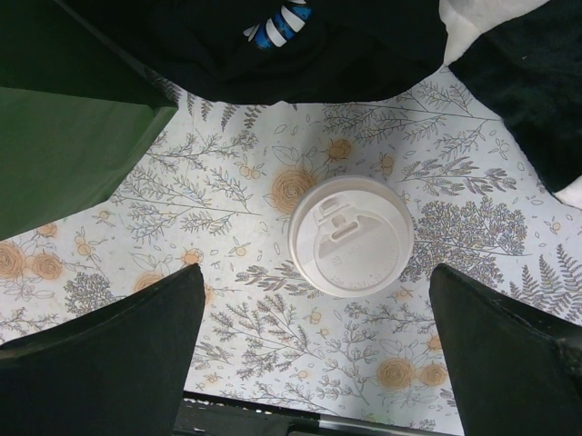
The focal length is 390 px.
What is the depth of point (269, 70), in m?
0.270
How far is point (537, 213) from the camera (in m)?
0.369
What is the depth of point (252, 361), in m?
0.409
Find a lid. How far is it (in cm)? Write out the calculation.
Location: (350, 232)
Endpoints: (288, 236), (413, 236)
Span in pixels = 413 − 288 = 125 px
True span ≈ 8.6 cm
Depth = focal length × true span ÷ span in pixels = 390 × 8.6 ÷ 125 = 26.8 cm
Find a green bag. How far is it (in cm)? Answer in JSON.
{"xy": [48, 115], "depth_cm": 18.1}
